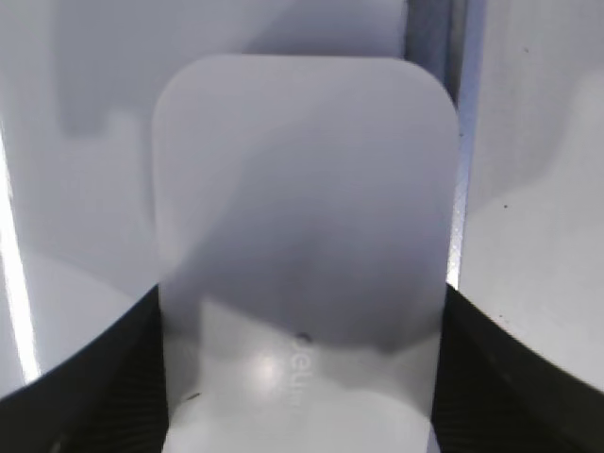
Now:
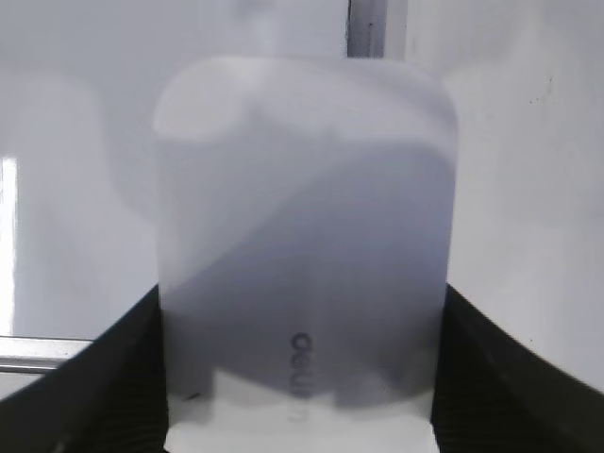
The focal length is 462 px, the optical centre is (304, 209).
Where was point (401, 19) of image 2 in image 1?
out of view
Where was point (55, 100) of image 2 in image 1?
out of view
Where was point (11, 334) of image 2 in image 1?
out of view
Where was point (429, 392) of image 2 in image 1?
on the gripper
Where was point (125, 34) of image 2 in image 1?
out of view
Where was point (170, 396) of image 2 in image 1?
on the gripper
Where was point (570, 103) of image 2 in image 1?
out of view
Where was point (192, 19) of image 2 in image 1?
out of view
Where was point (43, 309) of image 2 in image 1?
out of view
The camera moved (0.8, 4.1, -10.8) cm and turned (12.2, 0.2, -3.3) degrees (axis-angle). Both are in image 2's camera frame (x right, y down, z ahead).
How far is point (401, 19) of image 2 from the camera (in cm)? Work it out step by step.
In image 1: out of view, so can't triangulate
Depth by eye ≈ 23.6 cm
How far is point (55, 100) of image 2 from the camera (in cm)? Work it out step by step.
In image 1: out of view, so can't triangulate
Depth by eye ≈ 24.1 cm
